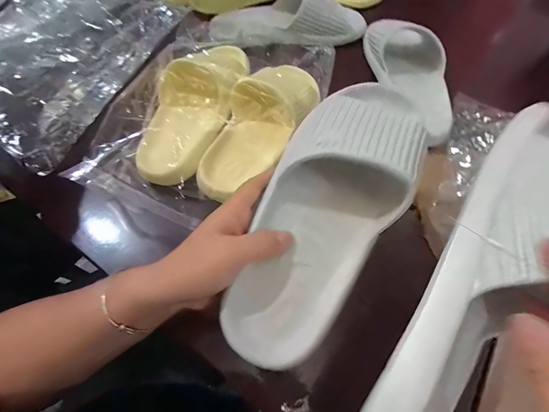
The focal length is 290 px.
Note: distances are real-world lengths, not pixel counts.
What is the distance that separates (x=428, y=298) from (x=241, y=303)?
0.128 m

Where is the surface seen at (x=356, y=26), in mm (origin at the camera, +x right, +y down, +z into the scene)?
(142, -312, 505)

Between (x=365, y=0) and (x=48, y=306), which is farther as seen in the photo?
(x=365, y=0)

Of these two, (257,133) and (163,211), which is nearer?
(163,211)

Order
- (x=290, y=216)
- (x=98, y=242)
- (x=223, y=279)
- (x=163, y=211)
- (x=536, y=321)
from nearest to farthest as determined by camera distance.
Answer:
(x=536, y=321)
(x=223, y=279)
(x=290, y=216)
(x=163, y=211)
(x=98, y=242)

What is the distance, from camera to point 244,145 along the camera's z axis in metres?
0.390

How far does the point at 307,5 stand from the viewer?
44.9 cm

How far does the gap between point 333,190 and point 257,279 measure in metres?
0.099

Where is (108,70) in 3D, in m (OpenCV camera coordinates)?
(-0.264, -0.216, 0.463)

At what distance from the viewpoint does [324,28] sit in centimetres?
46.3

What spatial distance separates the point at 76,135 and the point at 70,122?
0.062 ft

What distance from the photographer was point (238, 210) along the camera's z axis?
236 mm

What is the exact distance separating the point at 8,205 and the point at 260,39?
420 millimetres

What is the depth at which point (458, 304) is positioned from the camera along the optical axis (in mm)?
162

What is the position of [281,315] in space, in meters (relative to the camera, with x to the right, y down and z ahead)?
(0.005, 0.085, 0.226)

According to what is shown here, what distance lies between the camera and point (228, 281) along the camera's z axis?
0.220 metres

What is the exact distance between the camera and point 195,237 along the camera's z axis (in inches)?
8.72

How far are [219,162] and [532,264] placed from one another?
0.313 metres

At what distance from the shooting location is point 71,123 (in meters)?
0.399

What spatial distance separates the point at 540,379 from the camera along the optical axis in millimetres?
133

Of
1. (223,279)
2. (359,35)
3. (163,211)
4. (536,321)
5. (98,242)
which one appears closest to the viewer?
(536,321)

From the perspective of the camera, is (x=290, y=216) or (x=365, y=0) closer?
(x=290, y=216)

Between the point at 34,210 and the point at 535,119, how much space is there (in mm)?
495
